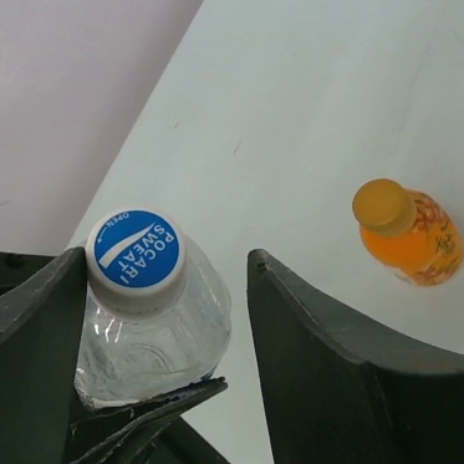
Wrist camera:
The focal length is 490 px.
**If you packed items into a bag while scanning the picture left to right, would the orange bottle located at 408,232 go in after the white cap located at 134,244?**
Yes

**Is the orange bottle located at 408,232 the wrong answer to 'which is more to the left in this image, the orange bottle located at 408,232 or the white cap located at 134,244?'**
Yes

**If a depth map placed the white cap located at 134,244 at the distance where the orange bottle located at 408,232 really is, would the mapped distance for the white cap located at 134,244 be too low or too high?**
Too high

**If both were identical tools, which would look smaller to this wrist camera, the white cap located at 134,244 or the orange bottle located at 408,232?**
The orange bottle

